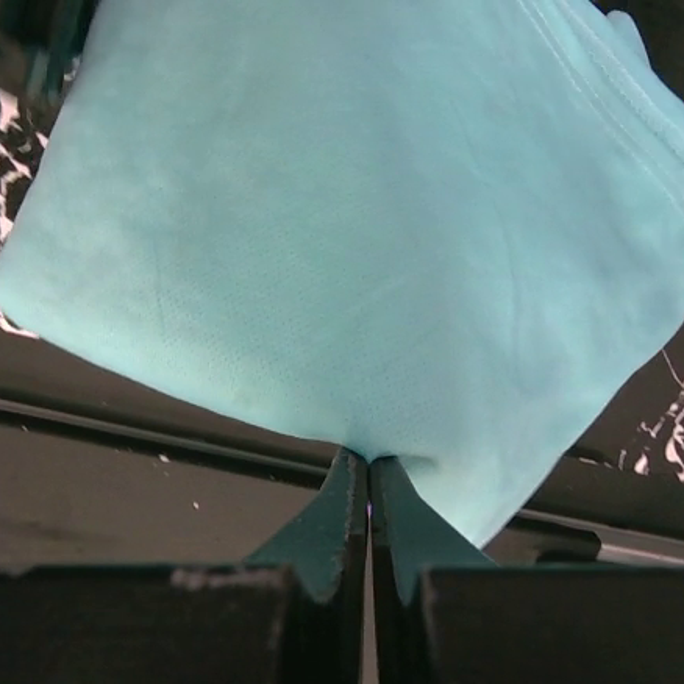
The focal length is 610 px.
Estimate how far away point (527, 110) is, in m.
0.195
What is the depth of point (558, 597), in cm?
3.3
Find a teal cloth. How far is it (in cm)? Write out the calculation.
Position in the image: (381, 227)
Endpoints: (84, 60), (670, 336)
Size in the image = √((670 - 84)² + (336 - 60)²) = 648 px
True size ≈ 19.5 cm
Depth = focal length × true size / size in the image = 610 × 19.5 / 648 = 18.4 cm
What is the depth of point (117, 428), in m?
0.280
